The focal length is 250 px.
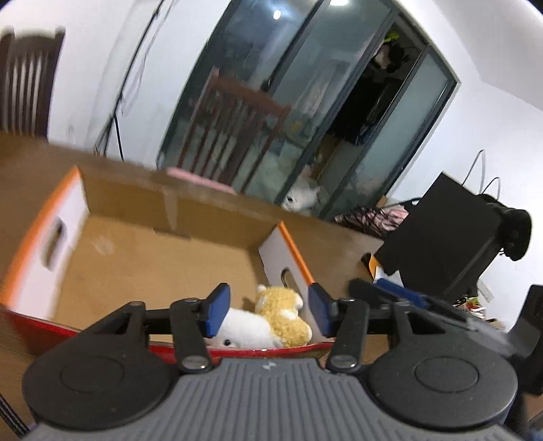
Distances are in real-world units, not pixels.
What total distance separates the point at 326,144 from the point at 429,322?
3.29 metres

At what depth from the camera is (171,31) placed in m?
1.16

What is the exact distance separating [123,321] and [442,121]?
312.5 cm

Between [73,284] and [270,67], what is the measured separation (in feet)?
6.29

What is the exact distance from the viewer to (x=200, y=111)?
3.304 feet

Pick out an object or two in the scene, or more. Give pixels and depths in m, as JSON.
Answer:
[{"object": "white plush animal", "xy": [243, 331], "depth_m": 0.235}, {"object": "open cardboard box", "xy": [142, 251], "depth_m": 0.308}, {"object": "black bag", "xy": [437, 234], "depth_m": 0.532}, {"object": "yellow plush animal", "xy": [283, 317], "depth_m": 0.270}]

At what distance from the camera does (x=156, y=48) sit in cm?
120.3

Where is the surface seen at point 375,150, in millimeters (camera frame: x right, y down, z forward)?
(1039, -759, 2294)

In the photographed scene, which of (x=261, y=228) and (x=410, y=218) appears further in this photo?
(x=410, y=218)

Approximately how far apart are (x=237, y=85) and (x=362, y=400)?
3.724 ft

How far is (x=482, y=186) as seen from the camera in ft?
6.48

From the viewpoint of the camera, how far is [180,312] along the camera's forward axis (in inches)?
3.54

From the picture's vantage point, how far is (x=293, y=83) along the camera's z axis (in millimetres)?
1760

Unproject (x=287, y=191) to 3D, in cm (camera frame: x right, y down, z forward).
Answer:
(15.3, -32.4, 232.0)

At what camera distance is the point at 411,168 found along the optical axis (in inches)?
96.94

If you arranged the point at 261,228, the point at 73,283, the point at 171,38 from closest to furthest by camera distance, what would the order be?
the point at 73,283, the point at 261,228, the point at 171,38

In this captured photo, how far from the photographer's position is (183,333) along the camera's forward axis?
7.5 cm

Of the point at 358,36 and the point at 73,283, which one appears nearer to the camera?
the point at 73,283
